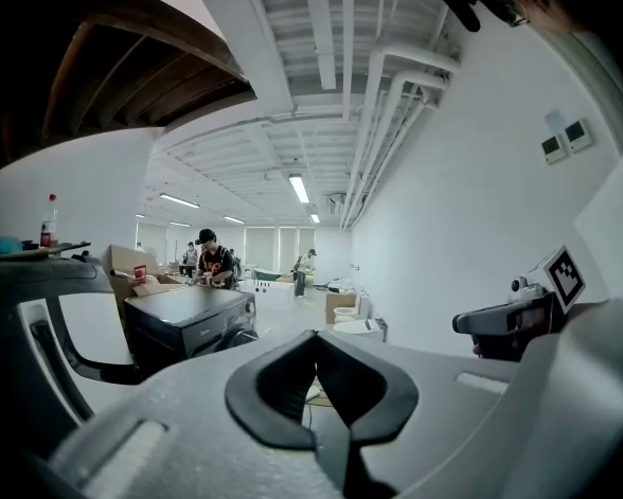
Question: Depth of the black machine at (188, 319) from the viewer in feet?
Answer: 1.7 feet or so.

Question: Depth to the spot at (372, 200), please. Report lengths in feet.
Answer: I'd estimate 10.1 feet.

Question: Let me know whether the spot at (343, 191) is farther from the camera than 20 feet. True or false?
Answer: false

